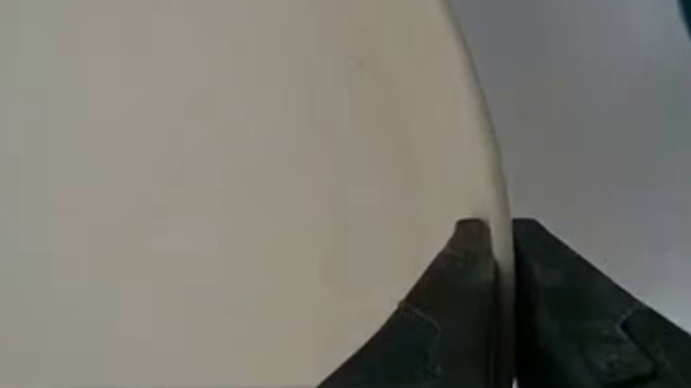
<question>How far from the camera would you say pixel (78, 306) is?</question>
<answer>5.9 inches.</answer>
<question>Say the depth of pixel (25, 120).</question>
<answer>6.0 inches.</answer>
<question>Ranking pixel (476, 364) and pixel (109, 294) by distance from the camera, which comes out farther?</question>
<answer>Pixel (109, 294).</answer>
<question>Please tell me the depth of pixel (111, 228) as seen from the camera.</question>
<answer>5.7 inches.</answer>
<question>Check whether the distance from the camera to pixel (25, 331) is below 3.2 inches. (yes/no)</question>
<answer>No.</answer>
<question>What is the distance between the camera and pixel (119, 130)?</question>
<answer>5.5 inches.</answer>
